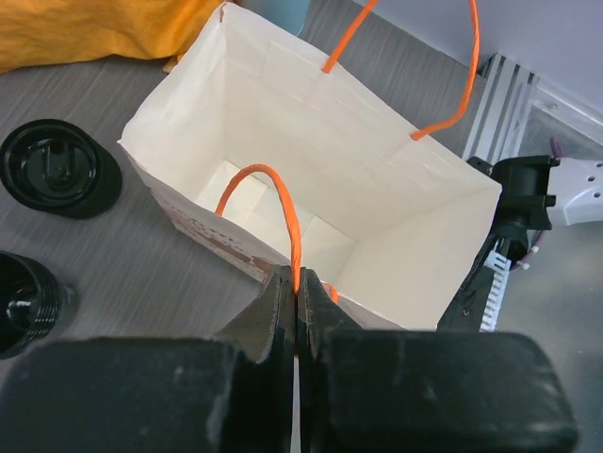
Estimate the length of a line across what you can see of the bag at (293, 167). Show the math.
Actual span ≈ 22.0 cm
Opposite edges: (162, 82), (463, 277)
Span in the image = sqrt((463 - 162)^2 + (277 - 82)^2) = 359 px
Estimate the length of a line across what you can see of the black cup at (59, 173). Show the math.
Actual span ≈ 9.0 cm
Opposite edges: (50, 213), (71, 124)
Span in the image = sqrt((71 - 50)^2 + (213 - 124)^2) = 91 px
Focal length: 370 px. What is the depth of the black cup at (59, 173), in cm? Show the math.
Depth = focal length * actual span / span in the image = 370 * 9.0 / 91 = 36.6 cm
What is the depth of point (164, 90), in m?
0.220
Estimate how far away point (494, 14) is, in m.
0.577
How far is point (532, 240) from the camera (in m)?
0.565
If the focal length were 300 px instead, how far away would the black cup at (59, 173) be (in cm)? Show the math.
Depth = focal length * actual span / span in the image = 300 * 9.0 / 91 = 29.7 cm
